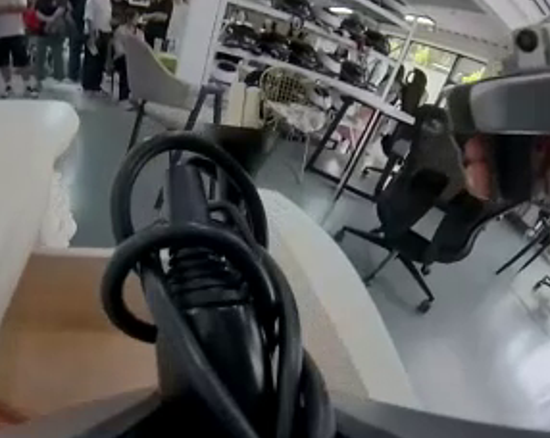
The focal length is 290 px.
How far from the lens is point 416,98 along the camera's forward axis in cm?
251.6

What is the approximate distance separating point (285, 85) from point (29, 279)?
2894 mm

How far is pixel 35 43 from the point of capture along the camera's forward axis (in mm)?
2490

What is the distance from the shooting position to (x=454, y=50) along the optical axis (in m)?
4.803

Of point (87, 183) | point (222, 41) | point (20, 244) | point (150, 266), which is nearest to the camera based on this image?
point (150, 266)

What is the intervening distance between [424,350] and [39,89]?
4.532 meters

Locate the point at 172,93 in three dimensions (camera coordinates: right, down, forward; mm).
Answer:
(-411, -535, 1117)

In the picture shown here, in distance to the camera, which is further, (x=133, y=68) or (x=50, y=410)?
(x=133, y=68)

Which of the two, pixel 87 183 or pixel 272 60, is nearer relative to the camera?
pixel 87 183

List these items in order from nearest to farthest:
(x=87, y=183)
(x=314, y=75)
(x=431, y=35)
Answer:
(x=87, y=183) → (x=314, y=75) → (x=431, y=35)

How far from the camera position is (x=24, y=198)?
131 mm

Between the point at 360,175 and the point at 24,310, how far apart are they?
2961 millimetres

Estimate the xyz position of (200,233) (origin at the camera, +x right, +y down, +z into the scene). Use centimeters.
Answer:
(-2.3, 0.4, 8.8)

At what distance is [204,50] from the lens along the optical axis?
225.5 cm

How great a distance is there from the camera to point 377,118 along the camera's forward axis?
77.42 inches

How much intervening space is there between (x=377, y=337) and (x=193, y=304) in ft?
0.489

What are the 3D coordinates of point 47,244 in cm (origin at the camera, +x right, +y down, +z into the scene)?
(-23.2, 2.3, 24.0)

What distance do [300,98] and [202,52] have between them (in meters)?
1.038

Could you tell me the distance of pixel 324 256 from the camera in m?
0.243

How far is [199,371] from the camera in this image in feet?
0.239

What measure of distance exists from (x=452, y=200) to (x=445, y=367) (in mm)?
908

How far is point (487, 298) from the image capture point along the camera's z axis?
2036mm
